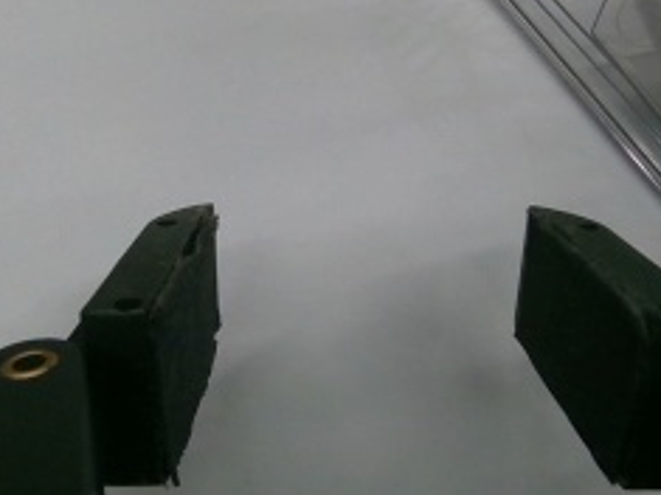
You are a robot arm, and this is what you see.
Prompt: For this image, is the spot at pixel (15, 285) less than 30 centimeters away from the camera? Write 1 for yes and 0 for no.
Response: 1

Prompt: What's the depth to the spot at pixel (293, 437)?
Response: approximately 11.1 centimeters

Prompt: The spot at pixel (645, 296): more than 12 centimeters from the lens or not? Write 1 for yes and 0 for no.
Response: 0

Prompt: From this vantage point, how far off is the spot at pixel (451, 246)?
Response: approximately 13.2 centimeters

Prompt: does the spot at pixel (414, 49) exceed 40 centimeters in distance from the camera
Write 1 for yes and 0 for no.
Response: 0

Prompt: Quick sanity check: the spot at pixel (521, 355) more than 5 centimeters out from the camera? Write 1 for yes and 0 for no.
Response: 1

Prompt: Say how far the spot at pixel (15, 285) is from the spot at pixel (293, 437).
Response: approximately 6.7 centimeters

